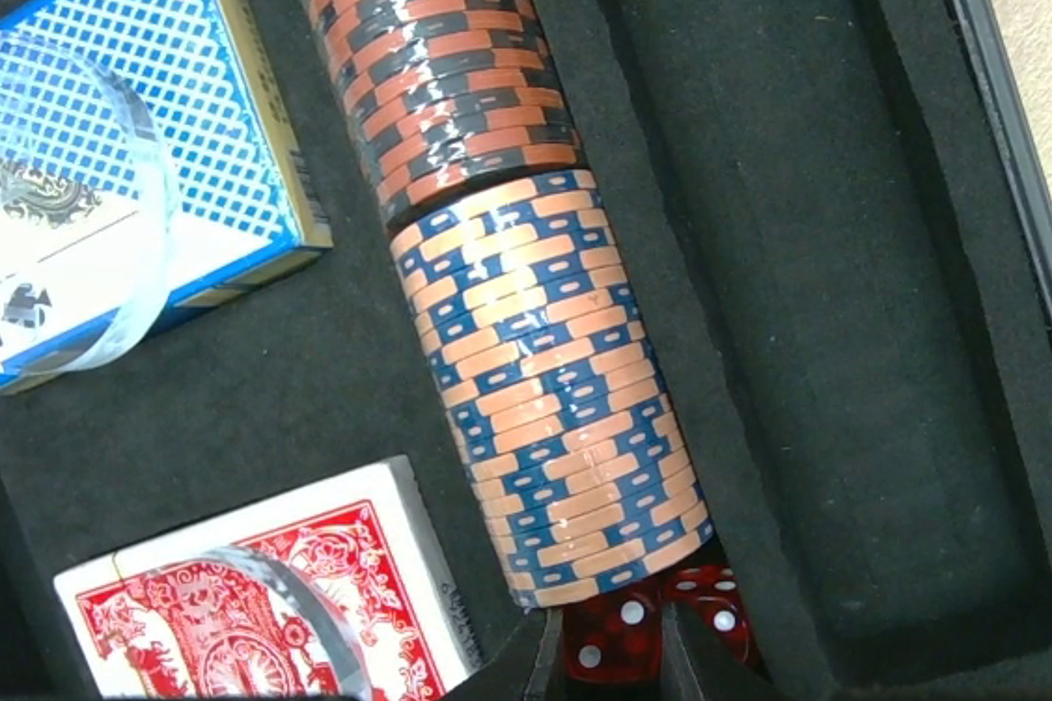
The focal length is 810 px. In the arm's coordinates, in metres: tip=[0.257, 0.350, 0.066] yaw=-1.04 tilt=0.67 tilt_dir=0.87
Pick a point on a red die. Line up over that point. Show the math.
Red die: pixel (700, 586)
Where the gripper would land: (622, 603)
Gap right in the picture ~ 0.014 m
Gap up in the picture ~ 0.002 m
Picture right, in the arm's axes = (cos(yaw), sin(yaw)) = (cos(-1.04), sin(-1.04)) = (0.506, -0.862)
Picture up, in the arm's axes = (-sin(yaw), cos(yaw)) = (0.862, 0.506)
Move = gap right * picture right + gap up * picture up = 0.014 * (0.506, -0.862) + 0.002 * (0.862, 0.506) = (0.009, -0.011) m
Goal = tip + move = (0.257, 0.350) + (0.009, -0.011) = (0.266, 0.339) m
Distance to move = sqrt(0.009**2 + (-0.011)**2) = 0.014 m
Lined up already (within 0.02 m)? 0.014 < 0.02, so yes
